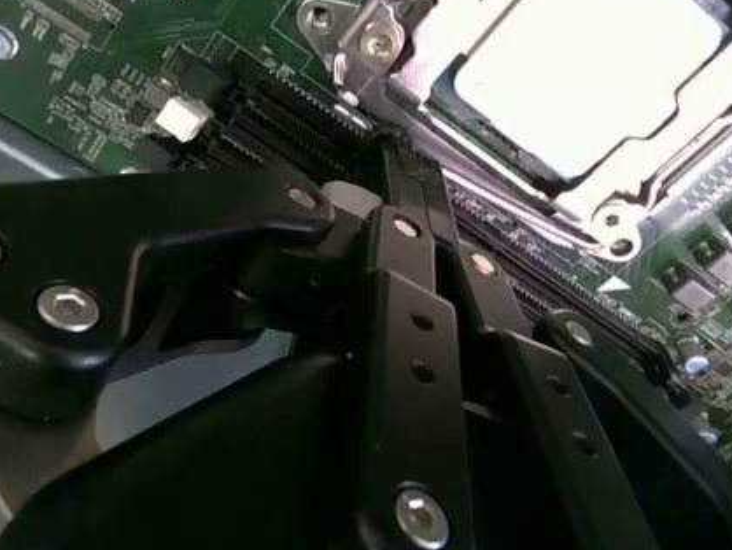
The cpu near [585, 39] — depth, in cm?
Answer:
13.7 cm
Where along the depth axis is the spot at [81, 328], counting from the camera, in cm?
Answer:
7.3 cm
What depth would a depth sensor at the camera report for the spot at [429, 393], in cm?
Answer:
8.3 cm
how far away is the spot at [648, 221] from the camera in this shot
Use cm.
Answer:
17.4 cm
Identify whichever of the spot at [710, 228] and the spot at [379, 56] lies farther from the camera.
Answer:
The spot at [710, 228]
